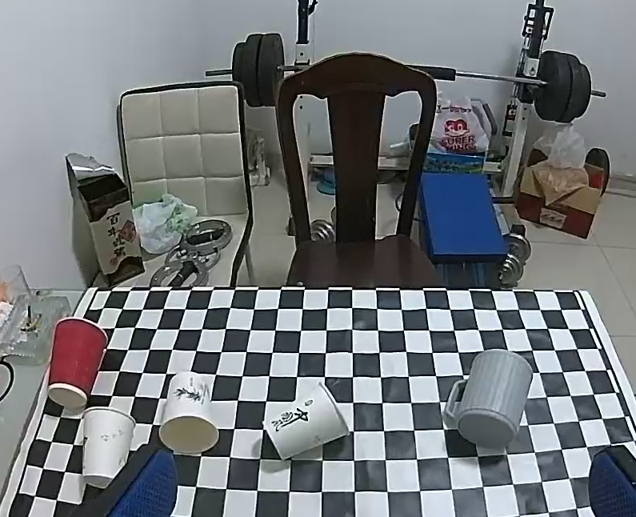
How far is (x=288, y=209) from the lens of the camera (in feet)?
7.74

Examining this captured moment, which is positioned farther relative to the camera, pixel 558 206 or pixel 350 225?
pixel 558 206

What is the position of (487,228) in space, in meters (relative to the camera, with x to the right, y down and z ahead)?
(0.639, -0.121, 1.795)

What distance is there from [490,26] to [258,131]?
1.25m

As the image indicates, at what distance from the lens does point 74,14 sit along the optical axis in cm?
107.2

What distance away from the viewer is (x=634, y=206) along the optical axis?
7.715 ft

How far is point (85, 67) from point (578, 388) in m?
1.37

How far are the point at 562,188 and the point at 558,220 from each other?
0.20m

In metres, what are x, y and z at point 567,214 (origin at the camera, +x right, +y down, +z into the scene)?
(1.141, -0.223, 2.066)

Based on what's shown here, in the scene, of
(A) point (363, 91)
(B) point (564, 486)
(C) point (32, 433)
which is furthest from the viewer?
(A) point (363, 91)

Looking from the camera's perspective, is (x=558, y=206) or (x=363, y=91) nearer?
(x=363, y=91)

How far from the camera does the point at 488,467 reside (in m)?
0.54

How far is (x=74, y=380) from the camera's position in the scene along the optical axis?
0.61 meters

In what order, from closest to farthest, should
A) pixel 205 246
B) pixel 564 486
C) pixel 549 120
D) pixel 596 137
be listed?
pixel 564 486 → pixel 205 246 → pixel 549 120 → pixel 596 137

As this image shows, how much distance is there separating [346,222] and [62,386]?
955 millimetres

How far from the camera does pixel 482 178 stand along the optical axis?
77.48 inches

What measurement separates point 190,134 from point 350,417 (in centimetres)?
110.1

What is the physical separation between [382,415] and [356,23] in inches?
77.28

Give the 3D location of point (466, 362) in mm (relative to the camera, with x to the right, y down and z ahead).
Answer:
(212, 147, 672)

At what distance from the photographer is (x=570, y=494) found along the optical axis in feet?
1.62

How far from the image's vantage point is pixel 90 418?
0.55 m

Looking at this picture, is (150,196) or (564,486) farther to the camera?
(150,196)

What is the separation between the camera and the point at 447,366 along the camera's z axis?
67.1 cm
